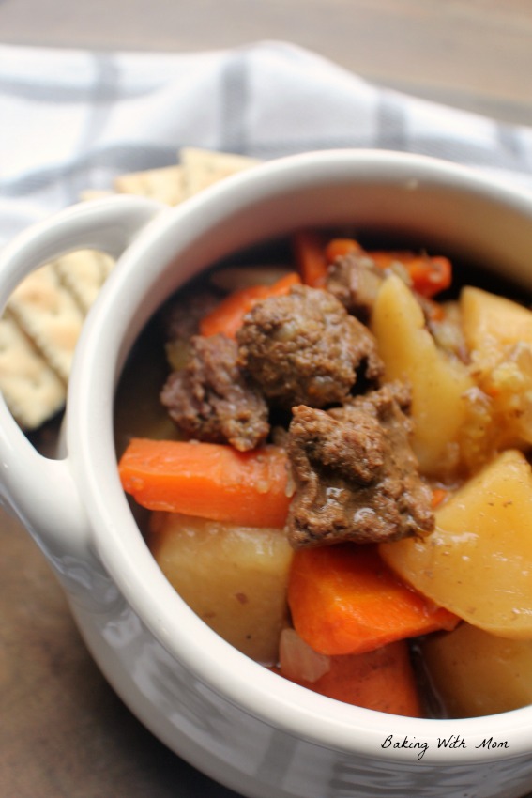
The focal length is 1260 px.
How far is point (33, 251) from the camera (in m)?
0.226
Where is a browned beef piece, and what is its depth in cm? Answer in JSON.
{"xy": [356, 473], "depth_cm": 22.6}
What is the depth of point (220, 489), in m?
0.238
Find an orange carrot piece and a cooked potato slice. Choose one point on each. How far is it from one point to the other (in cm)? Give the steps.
Orange carrot piece: at (208, 480), depth ≈ 23.8 cm
Cooked potato slice: at (422, 376), depth ≈ 25.0 cm
Offset in the image plane ≈ 4.6 cm
Depth offset = 25.0 - 23.8 = 1.2 cm
Straight-line distance = √(offset in the image plane² + depth offset²) = √(4.6² + 1.2²) = 4.8 cm
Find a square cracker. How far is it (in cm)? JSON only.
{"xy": [48, 317], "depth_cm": 31.2}
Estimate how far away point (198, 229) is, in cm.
24.5
